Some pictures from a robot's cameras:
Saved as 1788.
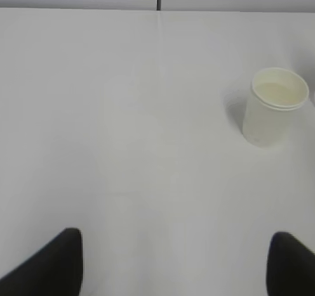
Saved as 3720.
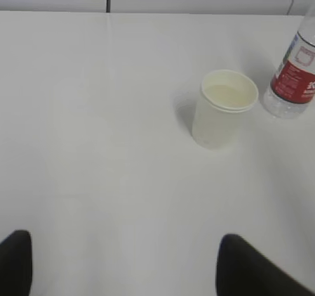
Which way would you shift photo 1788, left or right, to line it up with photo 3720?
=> left
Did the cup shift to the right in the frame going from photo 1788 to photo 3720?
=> no
